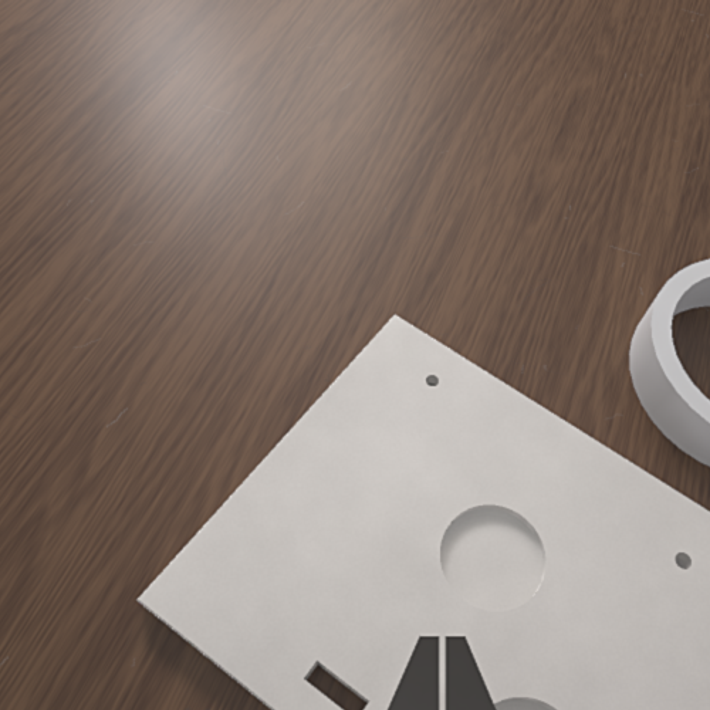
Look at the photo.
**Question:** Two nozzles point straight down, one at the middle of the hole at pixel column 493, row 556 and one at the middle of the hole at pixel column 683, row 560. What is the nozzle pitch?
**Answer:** 6.8 cm

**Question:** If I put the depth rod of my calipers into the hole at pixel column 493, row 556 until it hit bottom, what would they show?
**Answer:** 0.4 cm

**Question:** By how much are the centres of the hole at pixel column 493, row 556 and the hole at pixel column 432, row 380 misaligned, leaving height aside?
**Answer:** 7.1 cm

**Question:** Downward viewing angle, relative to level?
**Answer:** 58°

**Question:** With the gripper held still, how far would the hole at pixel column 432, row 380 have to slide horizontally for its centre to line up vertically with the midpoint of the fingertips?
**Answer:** 11.6 cm

